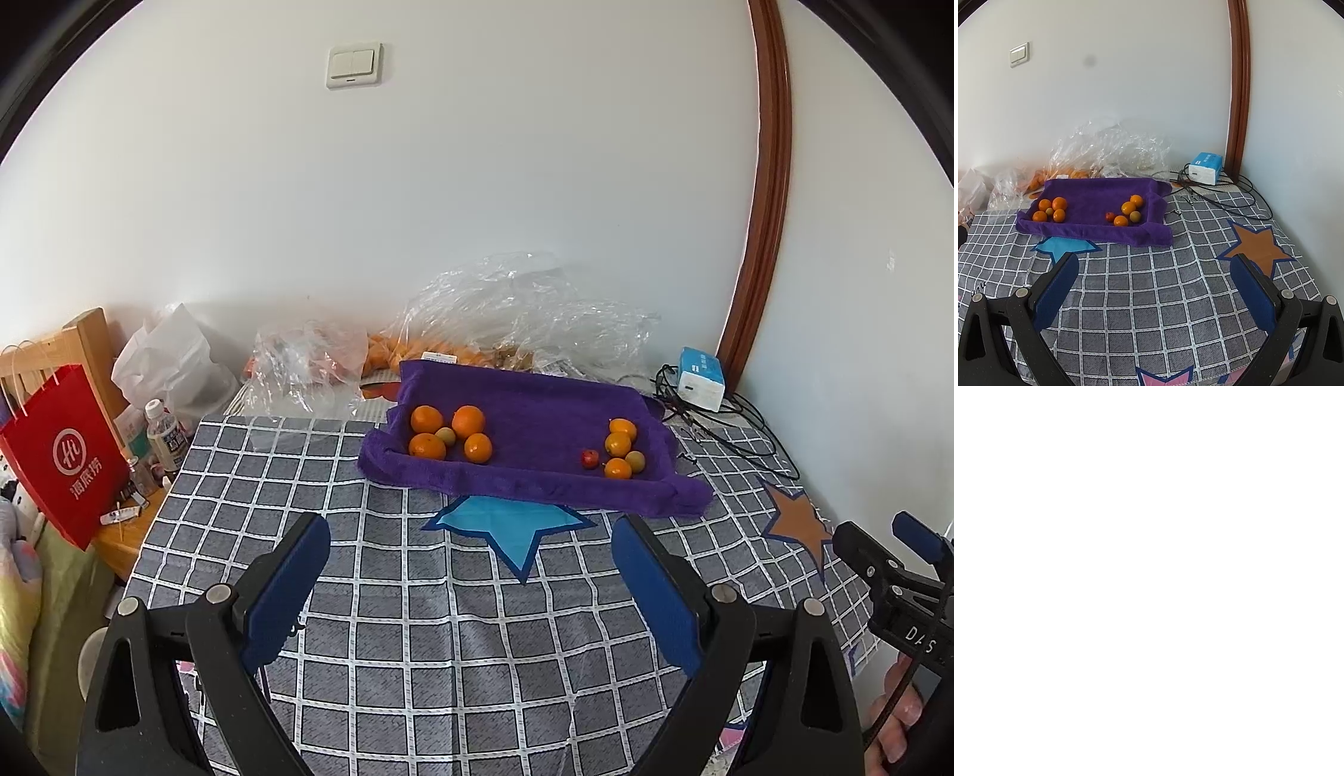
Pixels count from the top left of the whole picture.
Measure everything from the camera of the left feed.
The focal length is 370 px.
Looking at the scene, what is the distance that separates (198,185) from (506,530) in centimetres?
76.1

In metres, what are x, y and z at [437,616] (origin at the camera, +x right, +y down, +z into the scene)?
(-0.027, 0.165, 0.269)

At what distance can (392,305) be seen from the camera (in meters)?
0.61

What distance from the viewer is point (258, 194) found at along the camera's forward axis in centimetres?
47.1

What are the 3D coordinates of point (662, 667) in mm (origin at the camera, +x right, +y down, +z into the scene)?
(163, 214, 225)

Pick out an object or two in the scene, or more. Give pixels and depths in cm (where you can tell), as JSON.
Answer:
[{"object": "red paper bag", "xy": [63, 454]}, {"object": "purple towel", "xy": [537, 413], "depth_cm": 51.2}, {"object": "blue-and-white box", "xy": [701, 386], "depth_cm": 55.5}, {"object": "small red fruit", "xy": [588, 457], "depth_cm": 41.8}]

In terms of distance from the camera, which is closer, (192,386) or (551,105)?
(551,105)

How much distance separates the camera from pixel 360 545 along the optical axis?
0.32 m

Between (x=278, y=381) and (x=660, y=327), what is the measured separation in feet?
2.30

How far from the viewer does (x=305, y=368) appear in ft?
1.56

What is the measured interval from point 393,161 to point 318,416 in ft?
1.36

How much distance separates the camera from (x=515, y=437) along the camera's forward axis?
46.4 centimetres

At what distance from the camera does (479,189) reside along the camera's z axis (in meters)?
0.51

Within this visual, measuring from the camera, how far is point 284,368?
467mm

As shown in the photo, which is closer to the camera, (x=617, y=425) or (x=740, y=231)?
(x=617, y=425)

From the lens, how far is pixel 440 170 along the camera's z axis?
1.610ft

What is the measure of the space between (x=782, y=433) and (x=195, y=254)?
1.21m

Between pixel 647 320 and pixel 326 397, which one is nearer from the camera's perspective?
pixel 326 397
